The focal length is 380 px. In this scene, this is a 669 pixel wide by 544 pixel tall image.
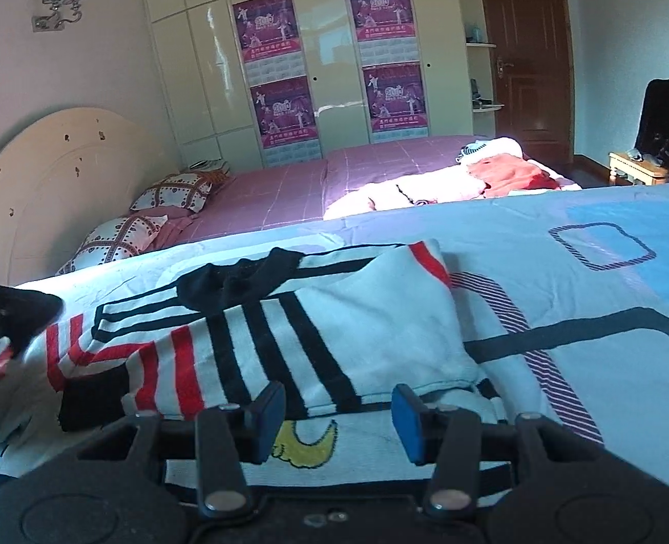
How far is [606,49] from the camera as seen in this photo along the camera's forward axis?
2.073 meters

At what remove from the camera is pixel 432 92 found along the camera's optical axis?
7.665 ft

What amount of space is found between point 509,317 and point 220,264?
350 mm

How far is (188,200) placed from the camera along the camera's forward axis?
168.3 centimetres

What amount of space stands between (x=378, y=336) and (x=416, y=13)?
2537 millimetres

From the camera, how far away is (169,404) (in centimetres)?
26.2

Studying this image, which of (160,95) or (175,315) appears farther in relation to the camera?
(160,95)

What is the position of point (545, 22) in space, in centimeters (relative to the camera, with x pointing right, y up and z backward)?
(176.2, 216.9, -235.9)

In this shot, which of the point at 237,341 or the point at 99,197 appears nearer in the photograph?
the point at 237,341

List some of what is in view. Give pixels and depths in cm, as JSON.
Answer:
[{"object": "headboard", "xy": [42, 184], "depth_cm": 112.1}, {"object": "door", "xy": [529, 46], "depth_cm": 248.9}, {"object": "small knit sweater", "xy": [257, 348], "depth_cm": 30.8}, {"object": "pale blue patterned quilt", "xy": [606, 282], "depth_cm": 31.2}, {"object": "purple sheet", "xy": [298, 184], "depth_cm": 172.5}, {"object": "wardrobe", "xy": [298, 56], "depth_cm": 221.4}]

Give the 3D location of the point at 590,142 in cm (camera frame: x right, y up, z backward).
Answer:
(227.2, 121.0, -271.4)

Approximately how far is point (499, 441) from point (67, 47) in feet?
6.958

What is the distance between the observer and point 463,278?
362 mm

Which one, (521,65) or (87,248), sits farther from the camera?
(521,65)

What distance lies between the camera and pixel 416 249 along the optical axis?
380 millimetres

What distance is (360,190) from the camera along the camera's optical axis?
1.298 metres

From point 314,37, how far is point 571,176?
7.325 ft

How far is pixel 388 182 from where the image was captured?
4.374 feet
